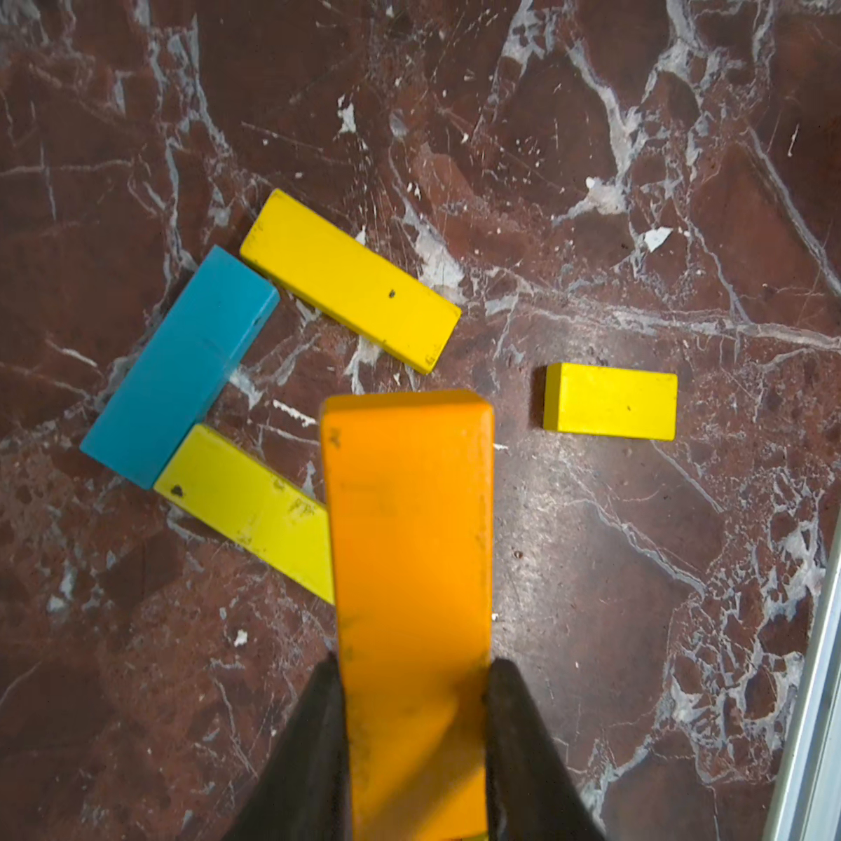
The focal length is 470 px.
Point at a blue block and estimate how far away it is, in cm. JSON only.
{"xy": [180, 369], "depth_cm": 18.4}
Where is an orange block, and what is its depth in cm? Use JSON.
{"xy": [411, 523], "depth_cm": 7.8}
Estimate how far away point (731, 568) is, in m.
0.247
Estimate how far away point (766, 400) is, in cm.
25.2
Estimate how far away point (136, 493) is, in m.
0.194
